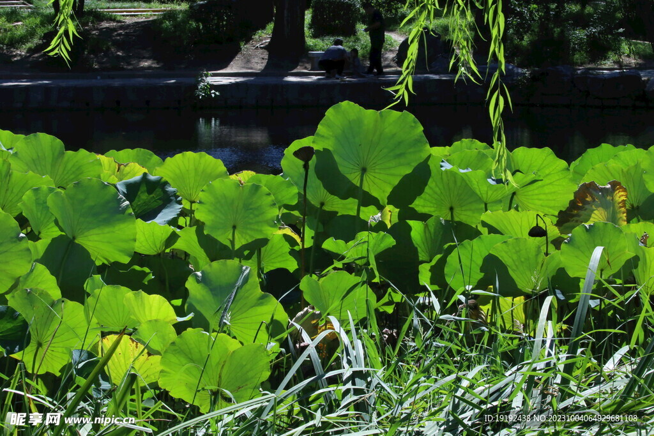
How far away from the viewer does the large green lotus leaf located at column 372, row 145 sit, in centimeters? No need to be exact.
roughly 469 centimeters
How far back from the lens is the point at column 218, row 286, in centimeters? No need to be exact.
roughly 444 centimeters
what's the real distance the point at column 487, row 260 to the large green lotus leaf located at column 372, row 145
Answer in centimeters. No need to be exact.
roughly 73 centimeters
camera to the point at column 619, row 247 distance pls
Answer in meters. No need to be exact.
roughly 4.55 meters
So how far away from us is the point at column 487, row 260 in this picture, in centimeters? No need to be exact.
roughly 456 centimeters
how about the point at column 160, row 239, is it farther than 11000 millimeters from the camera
no
